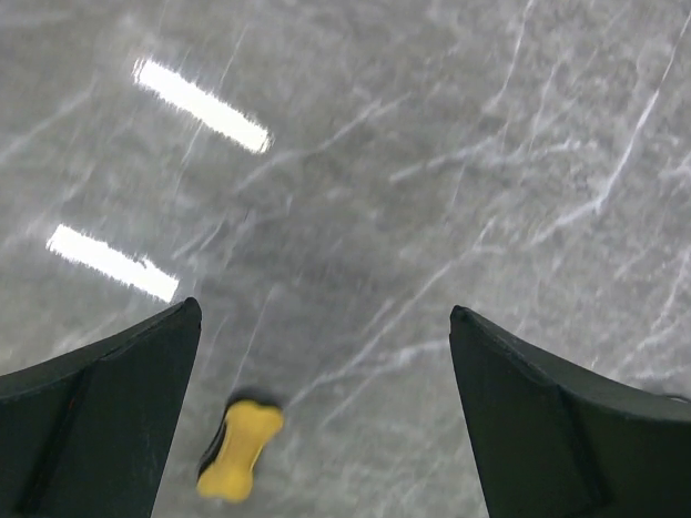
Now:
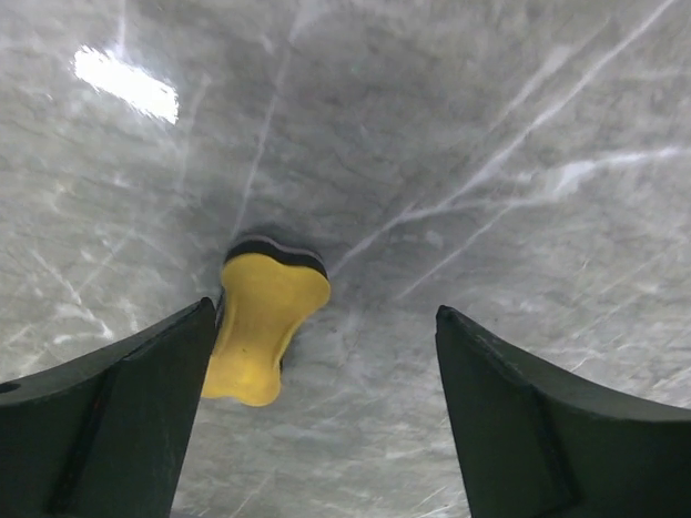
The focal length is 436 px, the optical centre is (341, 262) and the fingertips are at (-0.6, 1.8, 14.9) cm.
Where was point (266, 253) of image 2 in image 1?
[251, 400]
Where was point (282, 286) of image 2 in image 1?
[257, 420]
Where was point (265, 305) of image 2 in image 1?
[246, 433]
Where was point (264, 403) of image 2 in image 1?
[241, 498]
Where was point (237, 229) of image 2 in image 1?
[234, 387]
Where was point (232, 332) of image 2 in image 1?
[226, 450]
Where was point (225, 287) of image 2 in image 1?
[226, 421]
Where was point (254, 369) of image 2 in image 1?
[237, 474]
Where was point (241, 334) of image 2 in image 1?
[231, 451]
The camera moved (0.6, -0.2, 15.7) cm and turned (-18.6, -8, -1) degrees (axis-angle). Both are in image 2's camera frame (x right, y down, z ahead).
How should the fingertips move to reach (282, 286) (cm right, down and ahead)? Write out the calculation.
Match in image 1: (257, 420)
Lens distortion: small
Corrected for the turn = (257, 420) rotated by (18.6, 8, 1) degrees = (321, 270)
Shift in x = 321 - 282 = 39 px
Pixels from centre = 321 - 341 = -20 px
Depth = (focal length * move right - pixels from centre * move ahead) / shift = (436 * 0.6 - (-20) * 15.7) / 39 = (261.6 - (-314)) / 39 = 575.6 / 39 = 14.8 cm
Right of the camera = (x - centre x) * depth / focal length = (282 - 341) * 14.8 / 436 = -2.0 cm
Down from the camera = (y - centre y) * depth / focal length = (286 - 262) * 14.8 / 436 = 0.8 cm
From the fingertips = (right, down, depth) - fingertips = (-2.0, 0.8, 14.8) - (-0.6, 1.8, 14.9) = (-1.4, -1.0, -0.1) cm
If I closed now, would that point be between the fingertips? maybe
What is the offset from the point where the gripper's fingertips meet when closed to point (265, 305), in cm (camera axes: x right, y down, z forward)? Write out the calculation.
Match in image 1: (246, 433)
Lens distortion: small
Corrected for the turn = (246, 433) rotated by (18.6, 8, 1) degrees = (311, 281)
Shift in x = 311 - 265 = 46 px
Pixels from centre = 311 - 341 = -30 px
Depth = (focal length * move right - pixels from centre * move ahead) / shift = (436 * 0.6 - (-30) * 15.7) / 46 = (261.6 - (-471)) / 46 = 732.6 / 46 = 15.9 cm
Right of the camera = (x - centre x) * depth / focal length = (265 - 341) * 15.9 / 436 = -2.8 cm
Down from the camera = (y - centre y) * depth / focal length = (305 - 262) * 15.9 / 436 = 1.6 cm
From the fingertips = (right, down, depth) - fingertips = (-2.8, 1.6, 15.9) - (-0.6, 1.8, 14.9) = (-2.2, -0.2, 1.0) cm
If I closed now, would that point be between the fingertips? maybe
